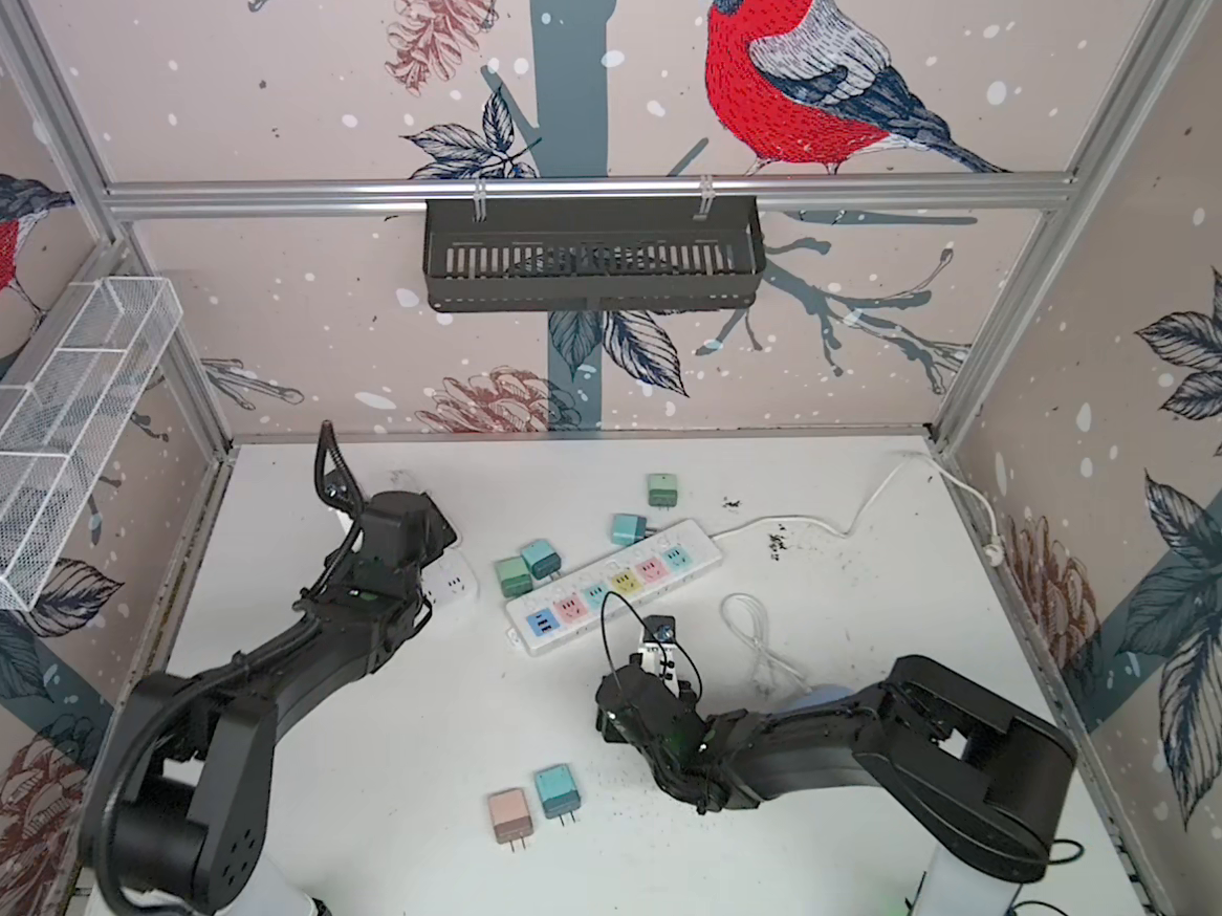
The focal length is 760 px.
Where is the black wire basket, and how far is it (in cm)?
(542, 255), 107.8 cm
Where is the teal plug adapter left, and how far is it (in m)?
(543, 562), 1.053 m
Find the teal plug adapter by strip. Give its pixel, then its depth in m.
(626, 529), 1.090 m
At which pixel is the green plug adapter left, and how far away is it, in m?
(514, 579), 1.044 m
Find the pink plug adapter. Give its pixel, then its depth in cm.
(508, 808), 84.5 cm
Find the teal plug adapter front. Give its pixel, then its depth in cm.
(559, 794), 84.5 cm
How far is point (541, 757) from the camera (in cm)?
91.0
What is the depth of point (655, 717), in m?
0.72
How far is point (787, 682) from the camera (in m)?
0.95
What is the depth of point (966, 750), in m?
0.52
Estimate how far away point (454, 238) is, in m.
0.96
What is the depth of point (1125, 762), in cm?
89.3
